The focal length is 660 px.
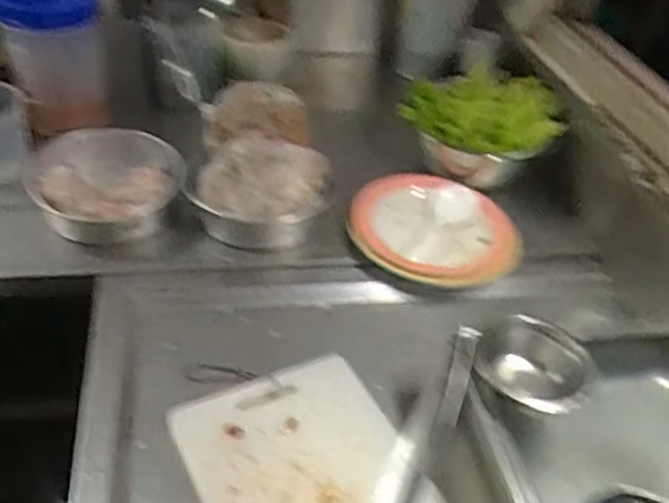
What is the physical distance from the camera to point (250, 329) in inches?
36.68

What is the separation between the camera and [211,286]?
3.106 ft

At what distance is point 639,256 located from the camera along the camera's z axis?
102.7 centimetres

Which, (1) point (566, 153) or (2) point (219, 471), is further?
(1) point (566, 153)

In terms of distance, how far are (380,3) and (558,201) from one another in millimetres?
989

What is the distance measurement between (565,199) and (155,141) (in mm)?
702

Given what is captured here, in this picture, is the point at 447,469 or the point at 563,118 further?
the point at 563,118

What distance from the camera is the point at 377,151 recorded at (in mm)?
1416

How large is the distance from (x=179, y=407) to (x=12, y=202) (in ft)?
1.644

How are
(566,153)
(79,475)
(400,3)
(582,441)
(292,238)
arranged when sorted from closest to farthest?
(79,475) → (582,441) → (292,238) → (566,153) → (400,3)

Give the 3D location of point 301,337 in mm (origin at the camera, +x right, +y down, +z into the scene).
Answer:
(-47, 123, 950)

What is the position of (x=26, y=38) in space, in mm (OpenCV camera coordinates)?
(-567, -391, 1219)

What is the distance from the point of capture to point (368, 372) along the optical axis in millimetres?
965

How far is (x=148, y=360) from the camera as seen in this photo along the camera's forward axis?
0.848 metres

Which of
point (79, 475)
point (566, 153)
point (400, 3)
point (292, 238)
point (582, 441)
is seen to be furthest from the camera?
point (400, 3)

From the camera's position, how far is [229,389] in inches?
31.60

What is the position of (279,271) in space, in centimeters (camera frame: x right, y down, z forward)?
(-8.3, 3.1, 100.3)

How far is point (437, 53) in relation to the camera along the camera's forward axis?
1697mm

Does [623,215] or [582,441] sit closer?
[582,441]

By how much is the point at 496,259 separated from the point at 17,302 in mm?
722

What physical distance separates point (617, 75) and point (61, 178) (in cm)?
89.2

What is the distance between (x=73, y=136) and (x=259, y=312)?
430mm

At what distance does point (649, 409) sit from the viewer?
83.5 centimetres
